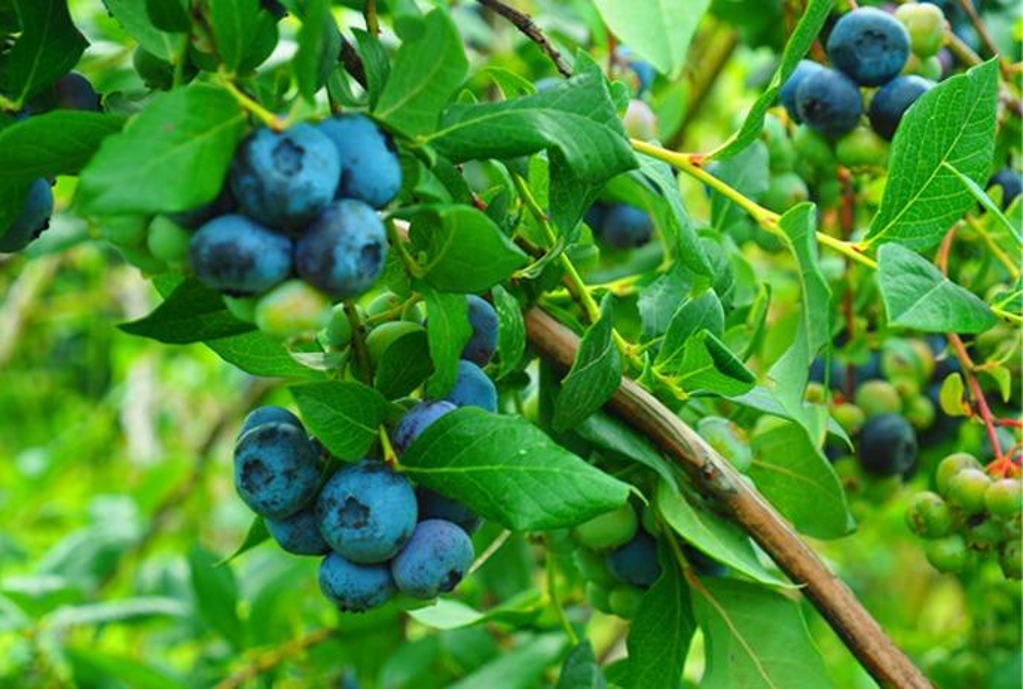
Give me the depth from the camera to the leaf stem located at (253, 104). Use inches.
around 11.7 in
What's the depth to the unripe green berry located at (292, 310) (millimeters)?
around 293 mm
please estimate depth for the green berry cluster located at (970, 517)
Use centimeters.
around 45.6 cm
